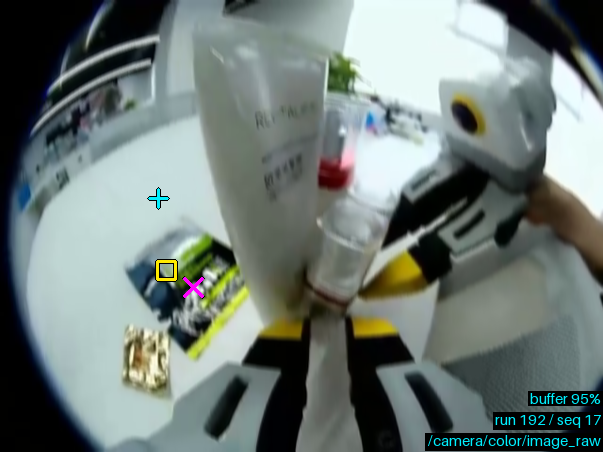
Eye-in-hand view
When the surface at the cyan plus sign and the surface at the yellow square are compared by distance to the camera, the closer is the surface at the yellow square.
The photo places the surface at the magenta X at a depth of 16 centimetres.
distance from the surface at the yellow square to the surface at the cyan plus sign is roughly 17 centimetres
